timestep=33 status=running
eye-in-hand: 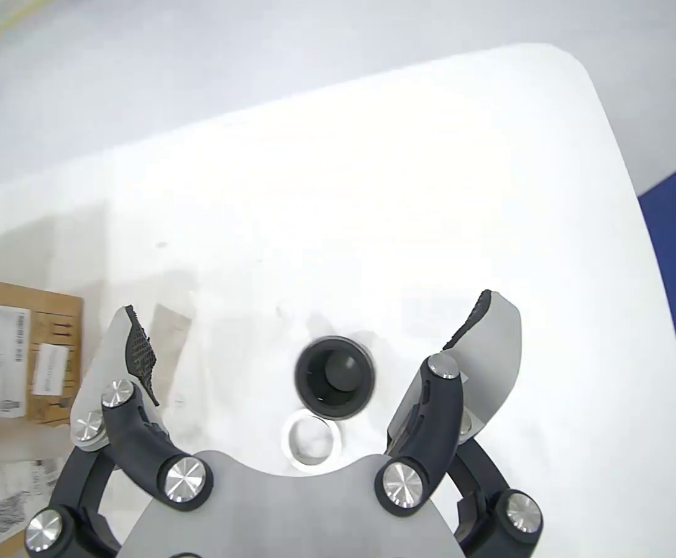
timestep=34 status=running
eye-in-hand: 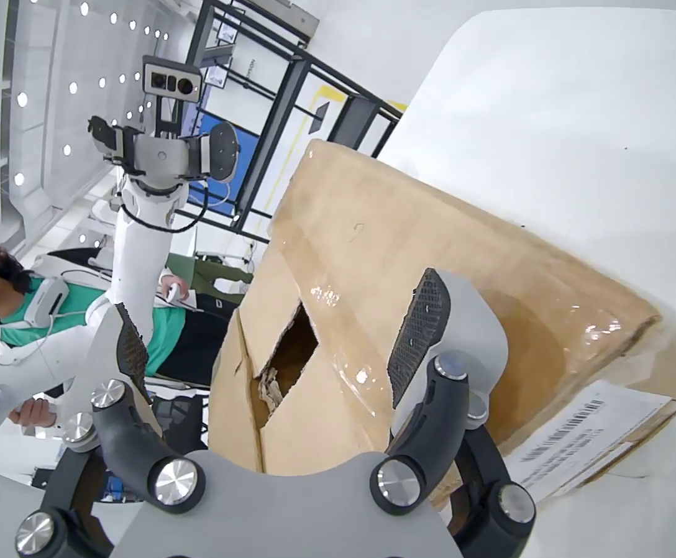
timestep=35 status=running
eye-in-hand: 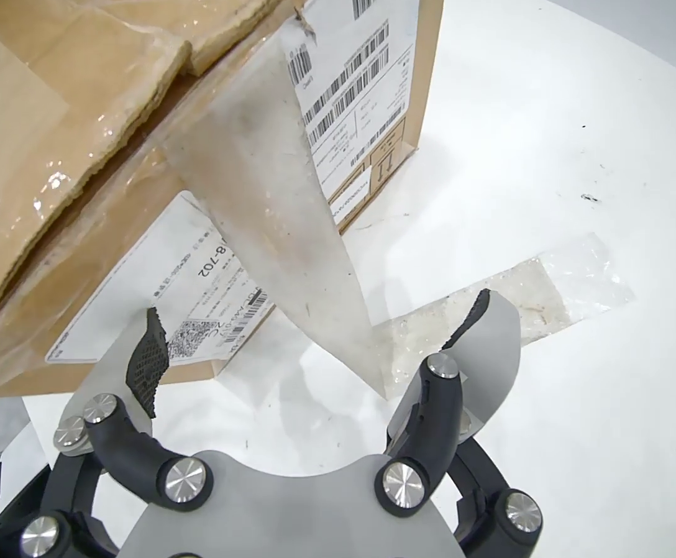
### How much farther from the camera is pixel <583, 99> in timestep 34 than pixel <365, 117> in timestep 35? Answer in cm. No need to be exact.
10

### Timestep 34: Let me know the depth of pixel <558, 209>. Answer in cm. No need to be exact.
25

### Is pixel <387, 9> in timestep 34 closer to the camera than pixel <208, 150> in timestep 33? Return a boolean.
False

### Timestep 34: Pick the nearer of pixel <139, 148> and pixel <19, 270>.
pixel <139, 148>

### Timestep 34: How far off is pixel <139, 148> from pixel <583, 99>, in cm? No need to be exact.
42

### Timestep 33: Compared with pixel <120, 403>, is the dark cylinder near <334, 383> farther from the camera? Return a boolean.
True

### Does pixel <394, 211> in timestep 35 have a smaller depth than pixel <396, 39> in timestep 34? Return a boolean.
True

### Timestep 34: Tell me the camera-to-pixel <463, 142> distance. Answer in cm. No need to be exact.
35

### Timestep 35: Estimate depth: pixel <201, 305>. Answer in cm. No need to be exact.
14

